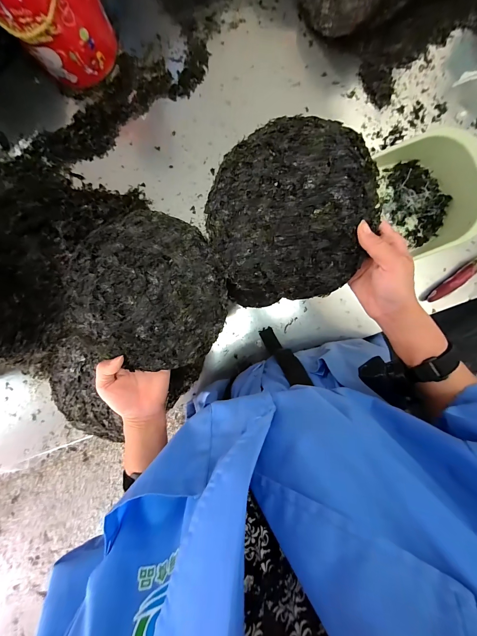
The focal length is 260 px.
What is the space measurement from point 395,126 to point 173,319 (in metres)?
0.60

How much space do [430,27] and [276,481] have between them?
2.834ft

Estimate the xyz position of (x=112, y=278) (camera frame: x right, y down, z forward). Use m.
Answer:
(-0.154, -0.048, 0.321)

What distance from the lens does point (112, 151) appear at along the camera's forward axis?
576 millimetres

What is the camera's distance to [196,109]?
563mm

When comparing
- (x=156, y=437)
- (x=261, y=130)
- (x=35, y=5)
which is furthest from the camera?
(x=35, y=5)

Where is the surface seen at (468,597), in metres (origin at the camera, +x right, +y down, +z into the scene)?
(0.114, 0.138, 0.130)

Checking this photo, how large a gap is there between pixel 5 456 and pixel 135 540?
0.69 m

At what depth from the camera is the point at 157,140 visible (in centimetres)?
57.3

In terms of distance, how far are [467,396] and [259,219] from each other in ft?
0.98

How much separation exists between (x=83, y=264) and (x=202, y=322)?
6.20 inches

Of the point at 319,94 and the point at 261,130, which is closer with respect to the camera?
the point at 261,130

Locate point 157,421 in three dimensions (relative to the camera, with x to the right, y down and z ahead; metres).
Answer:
(-0.106, 0.136, 0.346)

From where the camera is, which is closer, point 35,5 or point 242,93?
point 35,5

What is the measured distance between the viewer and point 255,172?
0.983 ft

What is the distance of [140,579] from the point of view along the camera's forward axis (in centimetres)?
20.3

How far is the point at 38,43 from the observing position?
1.499ft

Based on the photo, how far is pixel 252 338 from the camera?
59.8 centimetres

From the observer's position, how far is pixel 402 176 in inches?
21.21

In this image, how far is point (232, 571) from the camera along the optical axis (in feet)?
0.46

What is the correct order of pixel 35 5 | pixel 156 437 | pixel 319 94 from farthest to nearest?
pixel 319 94 > pixel 35 5 > pixel 156 437

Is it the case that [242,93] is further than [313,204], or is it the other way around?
[242,93]

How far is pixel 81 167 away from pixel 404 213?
70.7cm
